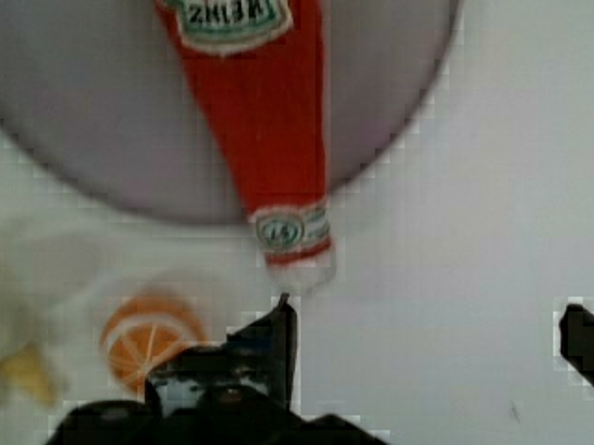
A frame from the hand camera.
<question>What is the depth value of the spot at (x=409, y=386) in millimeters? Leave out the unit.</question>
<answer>277</answer>
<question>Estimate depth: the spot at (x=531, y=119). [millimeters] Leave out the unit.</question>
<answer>298</answer>
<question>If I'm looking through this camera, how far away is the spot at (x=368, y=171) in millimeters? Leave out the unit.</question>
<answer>295</answer>
